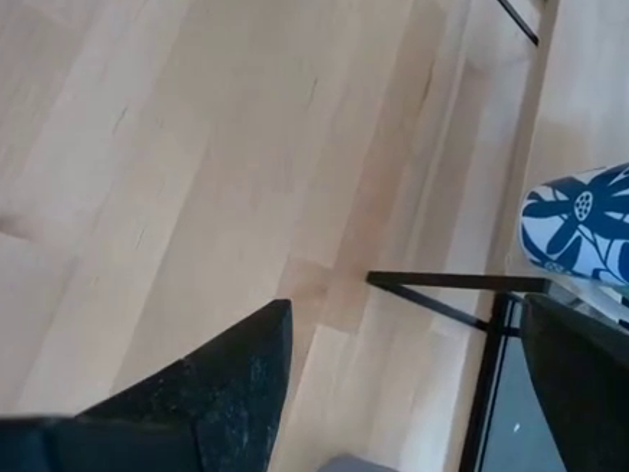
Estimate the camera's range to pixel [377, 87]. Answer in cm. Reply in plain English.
Relative to the camera, pixel [377, 87] sits at a depth of 45.5 cm.

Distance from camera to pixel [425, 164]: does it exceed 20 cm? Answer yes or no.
Yes

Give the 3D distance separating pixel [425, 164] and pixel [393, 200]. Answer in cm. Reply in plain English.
Measured point to point, pixel [425, 164] and pixel [393, 200] are 6.3 cm apart.

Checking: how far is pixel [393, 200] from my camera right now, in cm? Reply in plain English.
The estimated depth of pixel [393, 200] from the camera is 46.1 cm.

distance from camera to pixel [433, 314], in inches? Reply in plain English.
From where the picture was taken, pixel [433, 314] is about 19.2 in away.

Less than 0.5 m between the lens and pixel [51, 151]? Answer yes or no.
Yes

